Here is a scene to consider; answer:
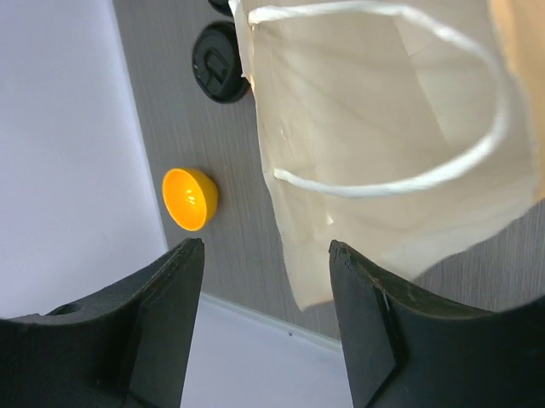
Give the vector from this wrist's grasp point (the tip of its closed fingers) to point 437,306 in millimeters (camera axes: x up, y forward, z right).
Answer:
(-5, -74, 41)

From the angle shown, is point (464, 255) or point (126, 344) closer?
point (126, 344)

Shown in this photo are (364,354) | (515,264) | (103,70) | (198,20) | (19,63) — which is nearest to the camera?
(364,354)

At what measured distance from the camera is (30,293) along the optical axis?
594 millimetres

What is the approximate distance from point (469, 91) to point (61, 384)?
37.6cm

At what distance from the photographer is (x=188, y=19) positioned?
1.680 feet

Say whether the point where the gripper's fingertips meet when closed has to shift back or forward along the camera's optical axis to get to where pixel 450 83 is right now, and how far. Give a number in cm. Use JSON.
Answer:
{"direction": "forward", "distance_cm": 17.8}

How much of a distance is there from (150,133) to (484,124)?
570 millimetres

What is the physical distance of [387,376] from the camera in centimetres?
7.8

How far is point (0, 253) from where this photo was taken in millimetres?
554

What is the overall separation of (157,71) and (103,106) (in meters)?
0.148

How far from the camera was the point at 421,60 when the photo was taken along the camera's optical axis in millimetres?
336

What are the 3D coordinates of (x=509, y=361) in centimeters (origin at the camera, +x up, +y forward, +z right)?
(-2.1, 4.4, 3.1)

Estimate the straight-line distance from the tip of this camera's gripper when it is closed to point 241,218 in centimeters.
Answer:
43.7

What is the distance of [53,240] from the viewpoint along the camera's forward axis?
613mm

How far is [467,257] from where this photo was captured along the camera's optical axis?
37.6 centimetres

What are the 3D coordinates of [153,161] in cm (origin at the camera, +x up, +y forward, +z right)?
(9.1, 68.8, -24.7)

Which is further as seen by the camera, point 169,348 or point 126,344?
point 169,348

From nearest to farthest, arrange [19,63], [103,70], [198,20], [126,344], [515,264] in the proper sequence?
[126,344], [515,264], [198,20], [19,63], [103,70]

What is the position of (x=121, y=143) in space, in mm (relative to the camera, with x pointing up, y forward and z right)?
(130, 691, -315)

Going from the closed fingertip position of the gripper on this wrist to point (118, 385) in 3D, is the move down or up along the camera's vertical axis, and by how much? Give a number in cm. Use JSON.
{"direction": "down", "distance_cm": 1.9}

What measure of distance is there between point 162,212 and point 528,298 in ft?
2.131

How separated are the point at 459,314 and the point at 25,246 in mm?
699

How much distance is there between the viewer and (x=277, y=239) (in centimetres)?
54.6

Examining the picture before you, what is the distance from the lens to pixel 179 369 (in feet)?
0.362

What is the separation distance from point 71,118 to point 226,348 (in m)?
0.523
